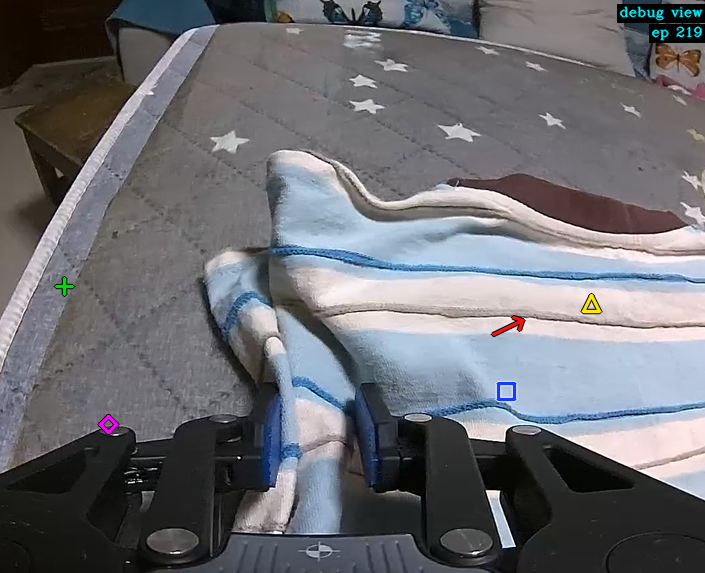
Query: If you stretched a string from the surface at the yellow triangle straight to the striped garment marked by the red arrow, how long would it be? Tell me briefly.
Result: 3.9 centimeters
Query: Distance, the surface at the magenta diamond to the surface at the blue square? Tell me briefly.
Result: Approximately 14.6 centimeters.
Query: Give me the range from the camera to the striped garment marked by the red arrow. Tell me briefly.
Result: Roughly 19.4 centimeters from the viewpoint.
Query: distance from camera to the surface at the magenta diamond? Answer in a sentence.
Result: That's 16.4 centimeters.
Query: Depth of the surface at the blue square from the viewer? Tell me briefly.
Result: About 17.2 centimeters from the camera.
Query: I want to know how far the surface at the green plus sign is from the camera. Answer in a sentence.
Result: It's roughly 20.6 centimeters from the lens.
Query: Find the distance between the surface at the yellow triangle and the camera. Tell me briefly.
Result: Roughly 20.4 centimeters.
